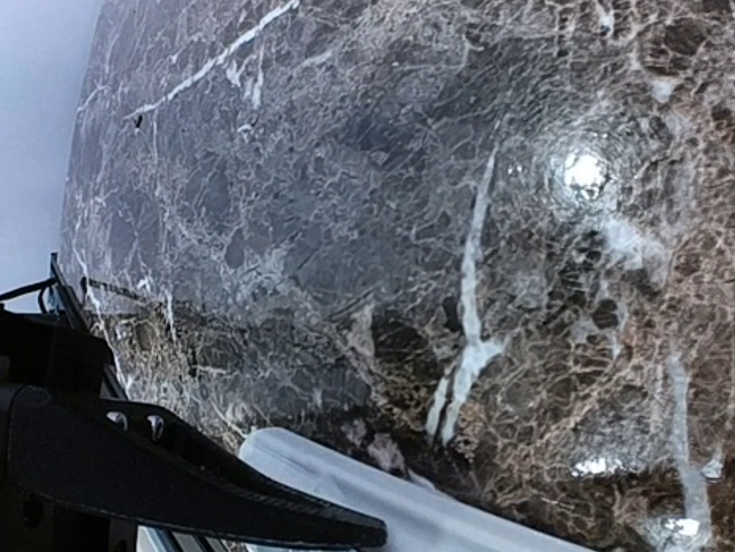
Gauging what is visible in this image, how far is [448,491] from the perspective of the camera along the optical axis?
0.12 meters

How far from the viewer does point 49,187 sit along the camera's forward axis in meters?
0.61

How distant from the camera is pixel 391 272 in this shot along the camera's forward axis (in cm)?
14.5

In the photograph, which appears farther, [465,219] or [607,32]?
[465,219]

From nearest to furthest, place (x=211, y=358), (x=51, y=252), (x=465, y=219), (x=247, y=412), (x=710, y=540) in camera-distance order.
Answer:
(x=710, y=540) < (x=465, y=219) < (x=247, y=412) < (x=211, y=358) < (x=51, y=252)

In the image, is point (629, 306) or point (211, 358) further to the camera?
point (211, 358)

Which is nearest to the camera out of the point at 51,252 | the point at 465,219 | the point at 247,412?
the point at 465,219

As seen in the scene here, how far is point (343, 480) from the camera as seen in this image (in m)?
0.13

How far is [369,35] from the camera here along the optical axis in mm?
158

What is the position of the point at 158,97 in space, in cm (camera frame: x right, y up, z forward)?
(-13.1, 11.4, 31.2)

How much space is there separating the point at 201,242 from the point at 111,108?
263 mm

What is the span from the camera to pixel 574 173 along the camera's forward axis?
0.10 metres

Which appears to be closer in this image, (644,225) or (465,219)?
(644,225)

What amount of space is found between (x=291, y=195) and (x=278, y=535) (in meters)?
0.12

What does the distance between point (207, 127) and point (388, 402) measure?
0.17m

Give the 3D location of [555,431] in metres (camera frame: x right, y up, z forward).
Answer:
(0.039, -0.032, 0.104)

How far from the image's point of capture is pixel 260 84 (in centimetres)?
20.9

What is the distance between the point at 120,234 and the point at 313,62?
0.24 m

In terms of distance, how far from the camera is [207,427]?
0.23m

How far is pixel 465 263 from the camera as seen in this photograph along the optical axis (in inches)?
4.96

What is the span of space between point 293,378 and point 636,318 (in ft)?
0.38

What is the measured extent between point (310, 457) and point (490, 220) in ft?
0.27

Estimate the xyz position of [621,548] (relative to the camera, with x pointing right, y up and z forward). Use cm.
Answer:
(5.1, -5.3, 8.9)
